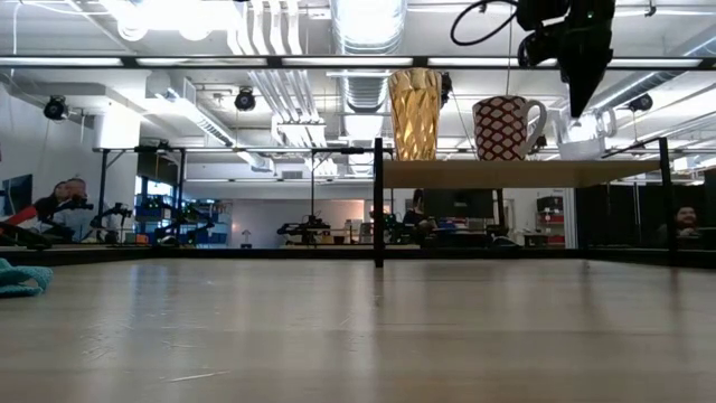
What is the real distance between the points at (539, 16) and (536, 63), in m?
0.071
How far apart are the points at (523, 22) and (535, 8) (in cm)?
3.2
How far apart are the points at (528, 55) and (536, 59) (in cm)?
2.5
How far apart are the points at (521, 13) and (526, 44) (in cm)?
7.3
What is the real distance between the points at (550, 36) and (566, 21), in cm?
3.4
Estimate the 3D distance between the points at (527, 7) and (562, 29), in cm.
7.6
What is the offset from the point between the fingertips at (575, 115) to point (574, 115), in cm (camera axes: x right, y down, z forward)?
-0.4, 0.1, -0.4
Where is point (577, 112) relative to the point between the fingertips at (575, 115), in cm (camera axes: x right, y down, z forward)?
-0.1, -0.3, -0.7
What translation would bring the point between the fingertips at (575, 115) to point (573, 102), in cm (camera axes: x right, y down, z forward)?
-0.8, -1.8, -0.8
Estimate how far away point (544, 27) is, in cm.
53.2
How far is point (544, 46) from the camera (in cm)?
54.8
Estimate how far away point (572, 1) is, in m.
0.537
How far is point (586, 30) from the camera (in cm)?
46.2
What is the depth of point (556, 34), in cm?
53.2
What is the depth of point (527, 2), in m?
0.577
